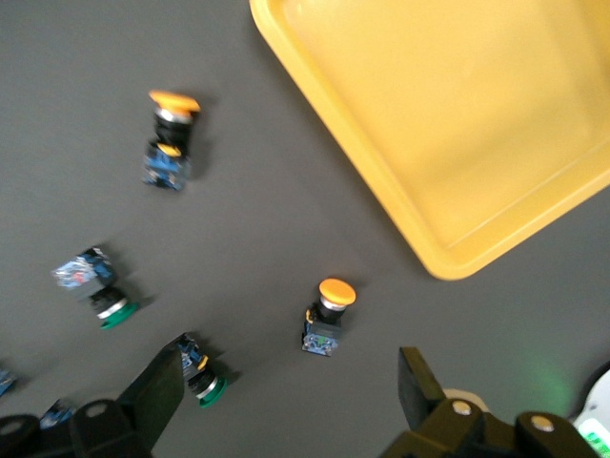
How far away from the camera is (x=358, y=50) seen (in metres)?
0.322

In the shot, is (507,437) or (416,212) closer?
(507,437)

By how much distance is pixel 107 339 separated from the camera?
40.4 centimetres

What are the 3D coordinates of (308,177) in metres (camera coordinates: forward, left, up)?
(0.360, -0.001, 0.051)

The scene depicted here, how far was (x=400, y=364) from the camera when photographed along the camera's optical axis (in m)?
0.144

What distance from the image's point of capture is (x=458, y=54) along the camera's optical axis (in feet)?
1.080

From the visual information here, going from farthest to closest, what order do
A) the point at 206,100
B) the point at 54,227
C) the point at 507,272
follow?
1. the point at 507,272
2. the point at 54,227
3. the point at 206,100

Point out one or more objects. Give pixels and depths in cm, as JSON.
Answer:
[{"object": "orange-capped button", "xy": [329, 314], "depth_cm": 38.0}]

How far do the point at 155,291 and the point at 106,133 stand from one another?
16.5 cm

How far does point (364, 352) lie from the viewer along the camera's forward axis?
0.435 meters

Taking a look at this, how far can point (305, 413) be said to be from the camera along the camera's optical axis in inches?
18.10

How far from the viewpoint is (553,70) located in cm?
33.9

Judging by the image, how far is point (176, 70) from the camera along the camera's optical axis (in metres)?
0.319

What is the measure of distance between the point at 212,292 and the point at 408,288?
215 mm

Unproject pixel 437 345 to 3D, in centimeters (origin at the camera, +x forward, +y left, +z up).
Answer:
(43.8, -15.6, -13.8)

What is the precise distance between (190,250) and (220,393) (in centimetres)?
16.4

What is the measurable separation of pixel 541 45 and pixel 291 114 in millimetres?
236

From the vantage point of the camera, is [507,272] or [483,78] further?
[507,272]
